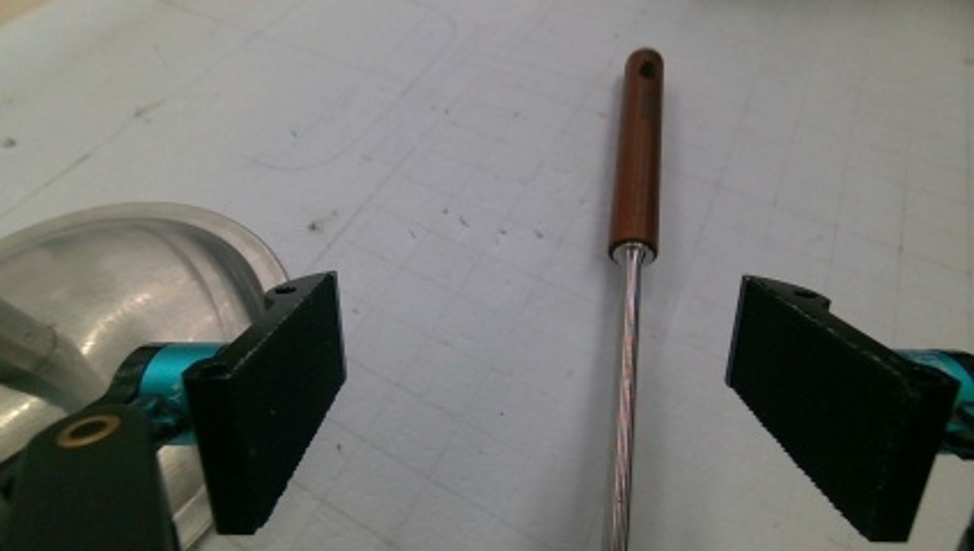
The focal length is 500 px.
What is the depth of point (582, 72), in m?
0.256
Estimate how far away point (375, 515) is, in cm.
14.1
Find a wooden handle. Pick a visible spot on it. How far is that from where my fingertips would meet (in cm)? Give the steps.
Where the fingertips would meet: pixel (529, 308), depth ≈ 11.4 cm
Wooden handle: pixel (635, 228), depth ≈ 17.4 cm
Ahead = object depth - fingertip depth = 17.4 - 11.4 = 6.0 cm
Right of the fingertips ≈ 4.2 cm
Down from the fingertips ≈ -2.4 cm
Total distance = √(ahead² + right² + down²) = √(6.0² + 4.2² + (-2.4)²) = 7.7 cm
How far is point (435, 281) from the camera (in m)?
0.184
